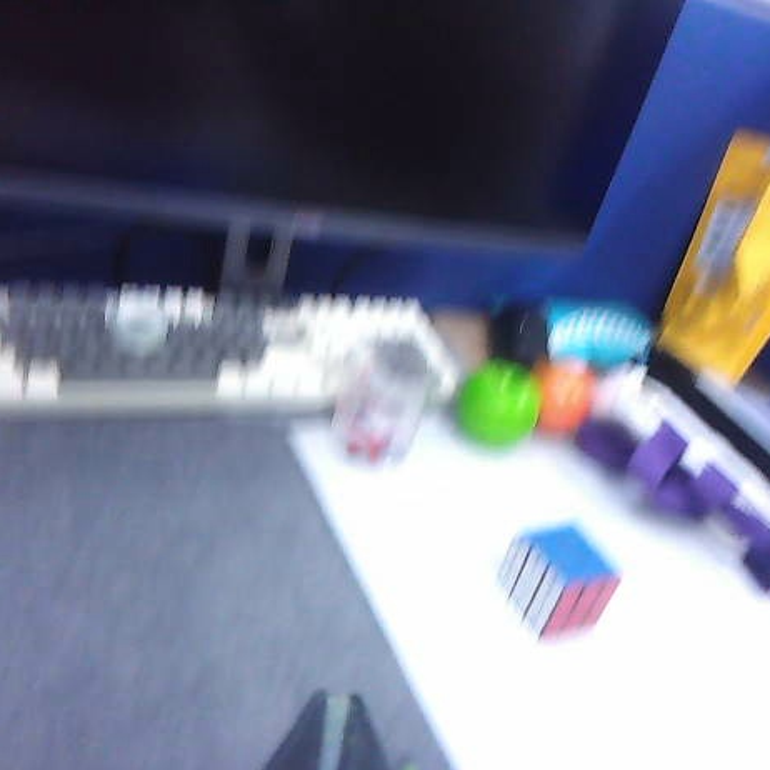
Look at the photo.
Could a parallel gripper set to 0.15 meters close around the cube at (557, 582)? yes
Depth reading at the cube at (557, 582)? 0.506 meters
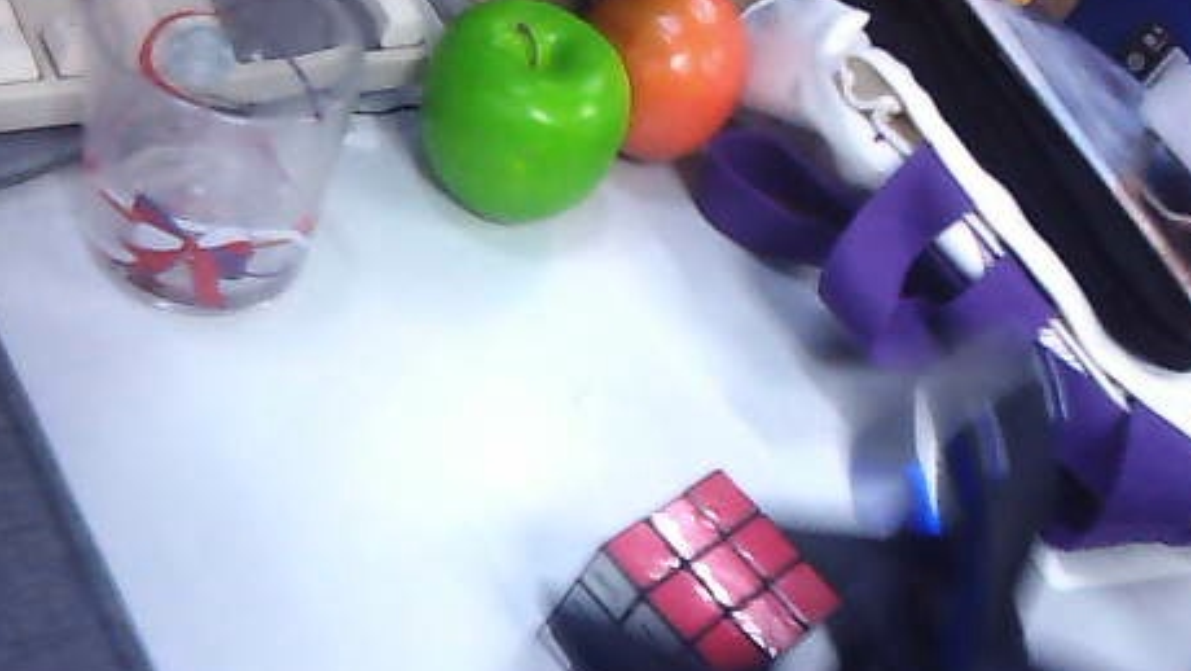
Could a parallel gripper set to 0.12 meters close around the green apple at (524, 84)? yes
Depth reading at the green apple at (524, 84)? 0.427 meters
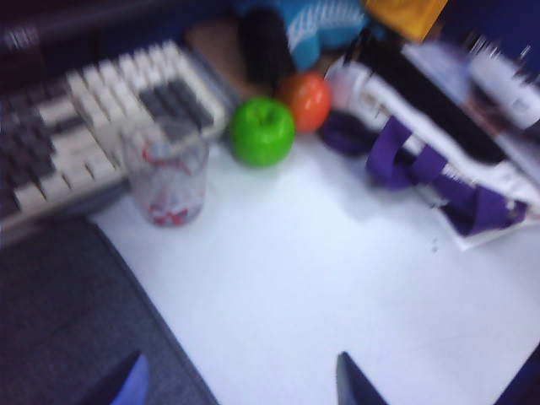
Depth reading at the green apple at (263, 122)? 0.441 meters
